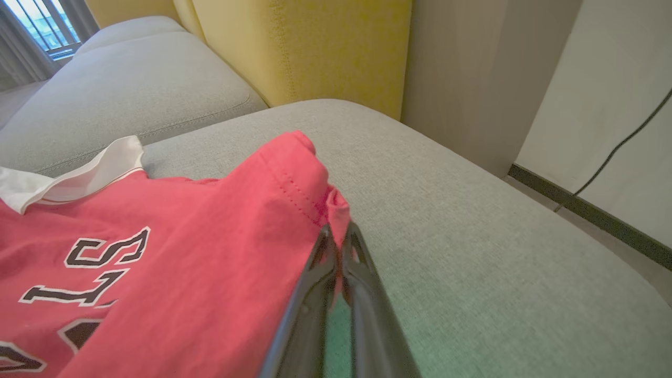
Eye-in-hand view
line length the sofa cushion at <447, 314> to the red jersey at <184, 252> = 14.0 centimeters
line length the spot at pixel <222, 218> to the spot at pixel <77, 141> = 50.9 centimeters
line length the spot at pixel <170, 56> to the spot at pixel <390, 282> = 89.2 centimeters
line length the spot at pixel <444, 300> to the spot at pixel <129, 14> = 280.4 centimeters
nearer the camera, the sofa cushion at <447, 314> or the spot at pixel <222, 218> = the spot at pixel <222, 218>
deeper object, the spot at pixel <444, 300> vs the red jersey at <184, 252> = the spot at pixel <444, 300>
